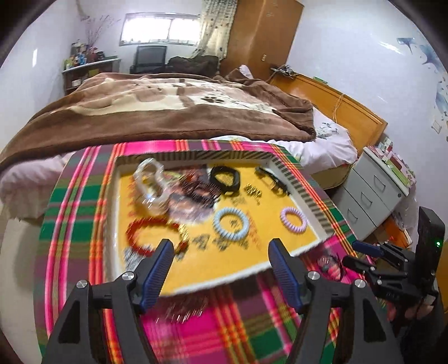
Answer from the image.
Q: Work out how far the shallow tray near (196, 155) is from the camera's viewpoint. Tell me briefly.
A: Estimated at 12.5 in.
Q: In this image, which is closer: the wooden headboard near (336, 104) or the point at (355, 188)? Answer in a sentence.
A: The point at (355, 188) is nearer.
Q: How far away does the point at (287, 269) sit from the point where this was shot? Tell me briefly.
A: 3.3 in or so.
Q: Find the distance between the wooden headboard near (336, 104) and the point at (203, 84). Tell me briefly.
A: Just about 47.9 in.
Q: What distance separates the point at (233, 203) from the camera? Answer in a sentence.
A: The point at (233, 203) sits about 11.0 in away.
